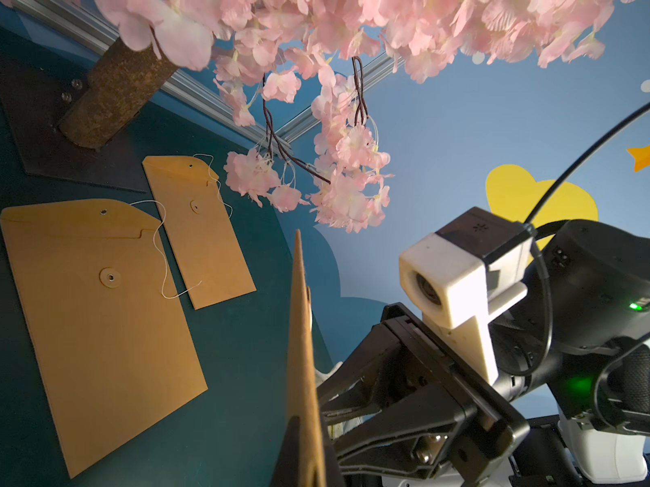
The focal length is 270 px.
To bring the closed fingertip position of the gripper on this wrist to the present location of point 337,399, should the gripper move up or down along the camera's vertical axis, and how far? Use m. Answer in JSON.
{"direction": "down", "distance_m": 0.036}

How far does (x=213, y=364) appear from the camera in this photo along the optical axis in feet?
1.27

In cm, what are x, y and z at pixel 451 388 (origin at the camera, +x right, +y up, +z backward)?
(7.1, -7.7, -15.4)

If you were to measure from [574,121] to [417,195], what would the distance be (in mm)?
320

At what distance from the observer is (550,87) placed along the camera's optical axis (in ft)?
2.08

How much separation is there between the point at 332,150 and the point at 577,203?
594 mm

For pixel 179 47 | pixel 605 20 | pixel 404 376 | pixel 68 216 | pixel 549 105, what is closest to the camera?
pixel 179 47

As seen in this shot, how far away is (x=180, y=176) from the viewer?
0.47m

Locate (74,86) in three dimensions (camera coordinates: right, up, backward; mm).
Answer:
(-268, 158, -285)

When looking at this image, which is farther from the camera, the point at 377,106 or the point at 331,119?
the point at 377,106

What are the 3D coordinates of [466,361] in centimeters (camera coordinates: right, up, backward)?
(8.3, -6.6, -16.4)

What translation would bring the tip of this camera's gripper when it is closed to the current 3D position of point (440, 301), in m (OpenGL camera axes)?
(0.059, 0.032, -0.037)

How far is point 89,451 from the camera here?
22.5 cm

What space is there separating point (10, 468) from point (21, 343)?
3.58 inches

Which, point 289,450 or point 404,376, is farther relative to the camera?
point 404,376

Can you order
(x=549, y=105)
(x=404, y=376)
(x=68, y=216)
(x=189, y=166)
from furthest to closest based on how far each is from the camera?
(x=549, y=105), (x=189, y=166), (x=68, y=216), (x=404, y=376)

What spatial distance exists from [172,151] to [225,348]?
33.5cm

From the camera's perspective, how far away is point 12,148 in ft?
0.87

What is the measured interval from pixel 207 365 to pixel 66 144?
319 mm

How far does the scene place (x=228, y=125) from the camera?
0.59 metres

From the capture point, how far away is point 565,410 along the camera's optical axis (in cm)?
20.3

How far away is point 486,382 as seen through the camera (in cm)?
15.6

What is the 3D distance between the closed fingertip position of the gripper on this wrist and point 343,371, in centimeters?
8.5

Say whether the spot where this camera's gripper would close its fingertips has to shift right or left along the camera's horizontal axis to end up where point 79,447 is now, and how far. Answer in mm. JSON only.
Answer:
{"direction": "left", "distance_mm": 218}

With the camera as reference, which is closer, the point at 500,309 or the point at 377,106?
the point at 500,309

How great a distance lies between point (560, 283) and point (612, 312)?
0.03m

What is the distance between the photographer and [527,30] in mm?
251
